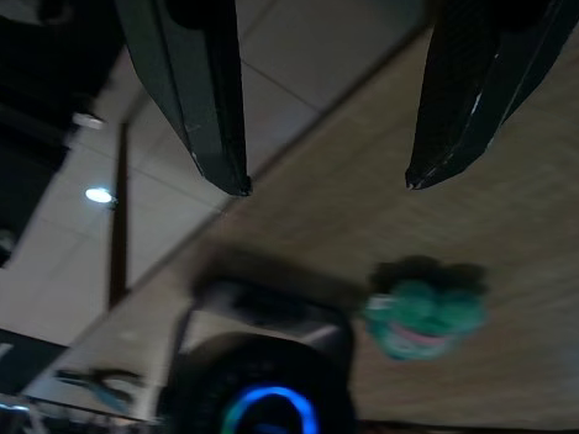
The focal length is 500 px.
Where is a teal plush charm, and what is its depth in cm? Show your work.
Pixel: (419, 321)
Endpoints: (366, 319), (484, 319)
Apparent size = 484 - 366 = 118 px
True size: about 7.4 cm
Depth = focal length * true size / apparent size = 500 * 7.4 / 118 = 31.4 cm
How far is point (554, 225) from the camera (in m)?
0.263
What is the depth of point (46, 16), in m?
0.969
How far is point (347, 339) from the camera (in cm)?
37.6
